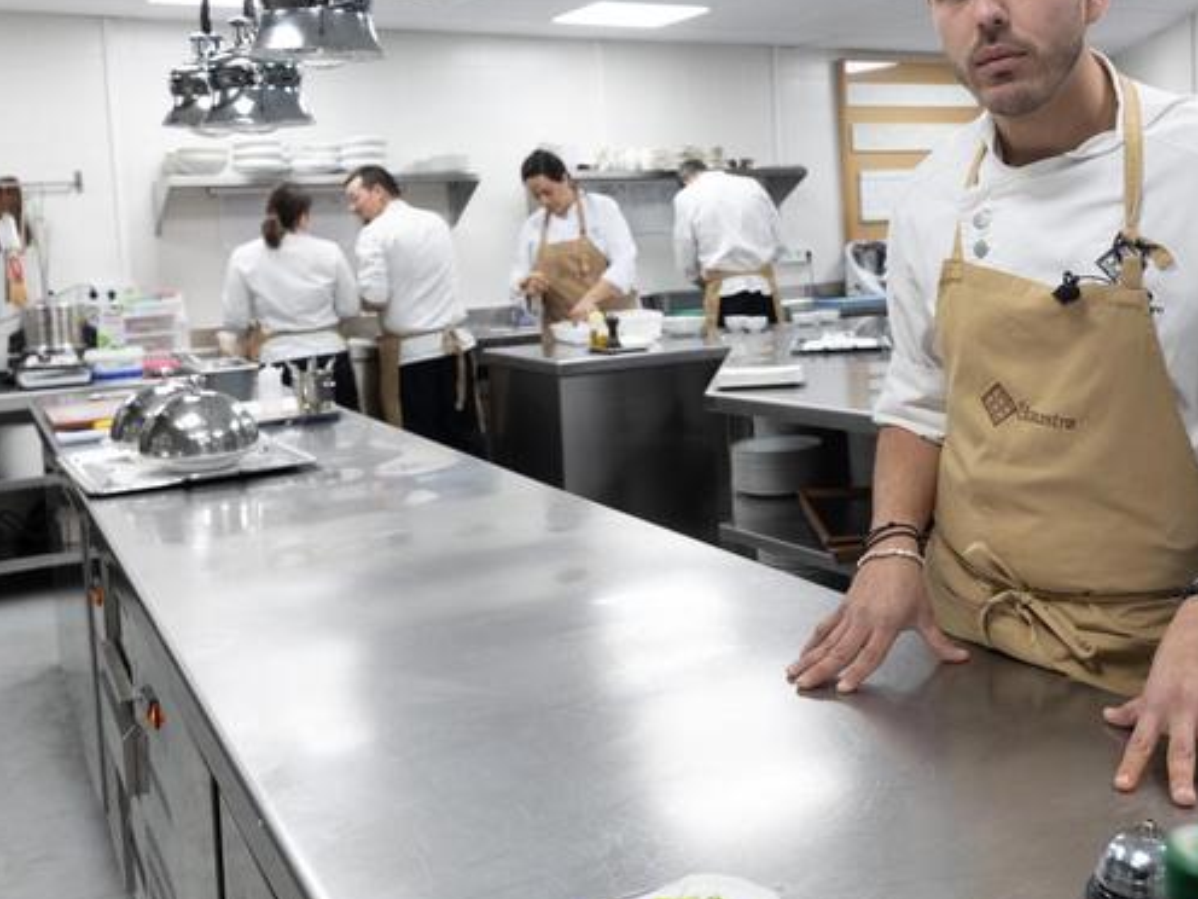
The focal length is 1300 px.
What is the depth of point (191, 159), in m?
6.973
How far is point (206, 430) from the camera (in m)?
2.945
